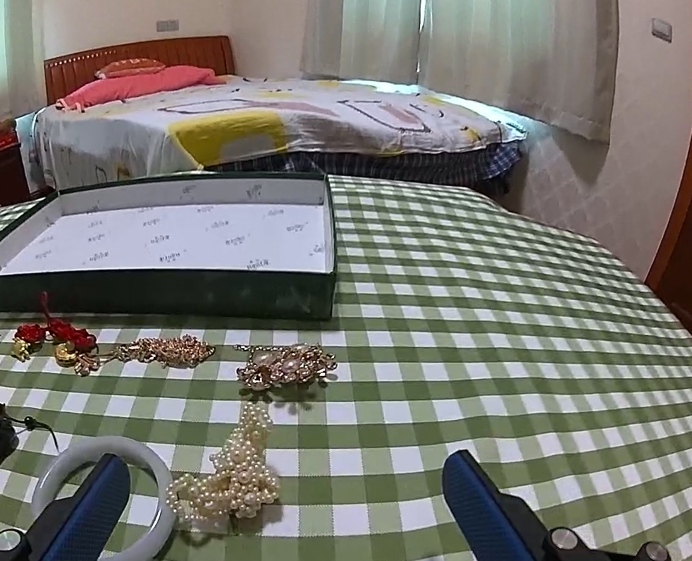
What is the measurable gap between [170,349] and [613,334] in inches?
13.73

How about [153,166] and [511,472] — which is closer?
[511,472]

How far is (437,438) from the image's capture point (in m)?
0.176

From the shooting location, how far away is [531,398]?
205 mm

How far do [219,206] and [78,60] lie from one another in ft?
7.972

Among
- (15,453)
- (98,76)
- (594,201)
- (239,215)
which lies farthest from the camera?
(98,76)

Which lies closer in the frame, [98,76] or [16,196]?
[16,196]

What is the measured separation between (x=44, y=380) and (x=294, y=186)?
1.008 feet

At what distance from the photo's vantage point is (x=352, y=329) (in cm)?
24.3

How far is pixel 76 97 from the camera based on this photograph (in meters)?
1.608

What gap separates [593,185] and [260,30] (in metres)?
2.285

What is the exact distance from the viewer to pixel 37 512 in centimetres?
10.1

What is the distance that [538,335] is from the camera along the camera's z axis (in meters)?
0.263

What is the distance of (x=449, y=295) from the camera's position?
0.292m

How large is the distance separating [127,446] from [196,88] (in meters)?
2.077

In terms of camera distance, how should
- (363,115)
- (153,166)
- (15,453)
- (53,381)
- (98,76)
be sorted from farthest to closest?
(98,76) > (363,115) > (153,166) > (53,381) > (15,453)

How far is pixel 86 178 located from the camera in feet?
3.027

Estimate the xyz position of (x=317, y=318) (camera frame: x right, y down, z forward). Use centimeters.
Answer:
(-1.8, 2.4, 24.5)

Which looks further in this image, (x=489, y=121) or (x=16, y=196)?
(x=16, y=196)

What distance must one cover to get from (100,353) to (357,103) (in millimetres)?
1056

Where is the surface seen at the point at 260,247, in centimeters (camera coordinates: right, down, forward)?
(-7.1, -2.8, 32.3)

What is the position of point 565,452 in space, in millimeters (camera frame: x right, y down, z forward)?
(124, 85, 172)

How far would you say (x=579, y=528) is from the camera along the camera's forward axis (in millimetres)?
132
